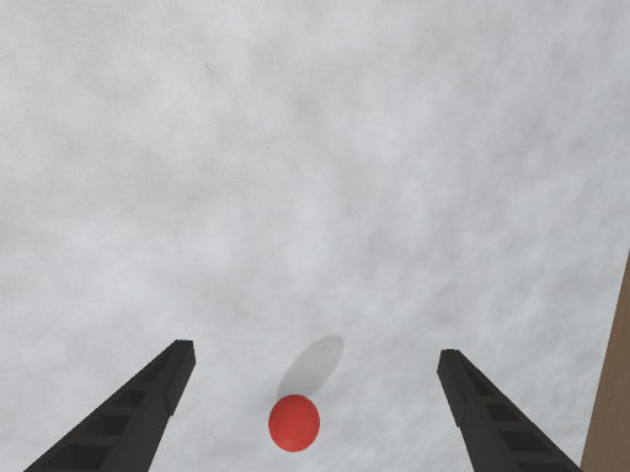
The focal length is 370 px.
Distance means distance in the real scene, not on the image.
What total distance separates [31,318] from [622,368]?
2743 millimetres

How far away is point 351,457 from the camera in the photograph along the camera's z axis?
364mm

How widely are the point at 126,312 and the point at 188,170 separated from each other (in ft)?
0.318

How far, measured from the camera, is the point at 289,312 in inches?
10.50

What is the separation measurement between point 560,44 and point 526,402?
0.388 meters

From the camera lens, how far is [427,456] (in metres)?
0.413

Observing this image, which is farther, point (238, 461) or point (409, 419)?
point (409, 419)

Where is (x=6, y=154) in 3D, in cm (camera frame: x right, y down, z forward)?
(-14.5, -3.8, 17.3)

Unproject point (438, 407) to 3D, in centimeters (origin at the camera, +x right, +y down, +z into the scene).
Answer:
(12.8, 17.7, 38.1)

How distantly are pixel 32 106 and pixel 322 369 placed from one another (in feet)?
0.832

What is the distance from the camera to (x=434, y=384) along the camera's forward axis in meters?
0.362

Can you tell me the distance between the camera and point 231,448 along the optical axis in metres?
0.302

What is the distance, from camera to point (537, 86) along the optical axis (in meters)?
0.261

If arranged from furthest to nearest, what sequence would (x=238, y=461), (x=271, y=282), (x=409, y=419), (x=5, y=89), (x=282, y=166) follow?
(x=409, y=419)
(x=238, y=461)
(x=271, y=282)
(x=282, y=166)
(x=5, y=89)

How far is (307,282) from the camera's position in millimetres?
261

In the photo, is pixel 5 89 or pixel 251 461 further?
pixel 251 461

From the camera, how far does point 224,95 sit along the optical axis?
7.66 inches

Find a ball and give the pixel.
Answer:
(294, 423)
